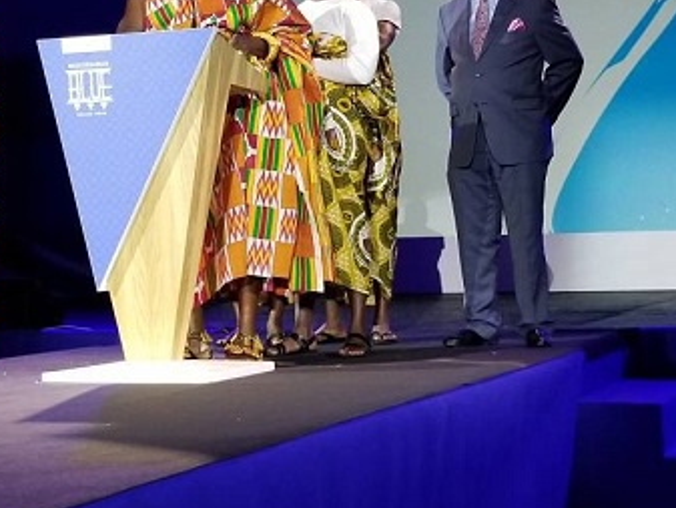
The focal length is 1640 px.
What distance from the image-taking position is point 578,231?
9497 millimetres

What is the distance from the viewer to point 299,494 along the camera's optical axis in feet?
9.47

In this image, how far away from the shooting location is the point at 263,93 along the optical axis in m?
4.72

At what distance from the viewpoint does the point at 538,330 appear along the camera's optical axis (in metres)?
5.40

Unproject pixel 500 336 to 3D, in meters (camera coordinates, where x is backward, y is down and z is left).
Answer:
(-6.04, 0.30, -0.60)

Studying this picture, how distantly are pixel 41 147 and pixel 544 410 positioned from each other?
23.0ft

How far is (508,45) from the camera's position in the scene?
5477 millimetres

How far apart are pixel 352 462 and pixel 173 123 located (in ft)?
4.72

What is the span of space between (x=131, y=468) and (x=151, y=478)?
0.51 ft

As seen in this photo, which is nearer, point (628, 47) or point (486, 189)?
point (486, 189)

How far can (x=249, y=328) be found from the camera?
16.4 ft

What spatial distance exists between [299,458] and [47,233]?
8325 millimetres

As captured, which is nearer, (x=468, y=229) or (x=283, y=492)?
(x=283, y=492)

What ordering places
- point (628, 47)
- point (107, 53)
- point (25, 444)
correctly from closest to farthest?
point (25, 444)
point (107, 53)
point (628, 47)

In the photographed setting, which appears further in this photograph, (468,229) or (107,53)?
(468,229)

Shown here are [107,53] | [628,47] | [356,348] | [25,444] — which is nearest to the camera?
[25,444]

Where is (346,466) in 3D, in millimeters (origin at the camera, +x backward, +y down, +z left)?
(-3114, 401, -15)

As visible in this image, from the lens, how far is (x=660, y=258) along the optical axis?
932 cm

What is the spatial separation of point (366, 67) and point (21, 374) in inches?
65.9

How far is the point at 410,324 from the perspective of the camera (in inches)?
294

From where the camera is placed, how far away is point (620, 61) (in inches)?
370

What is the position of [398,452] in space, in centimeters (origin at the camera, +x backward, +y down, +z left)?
(-338, 41, -12)

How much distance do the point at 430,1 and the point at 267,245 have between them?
5.17m
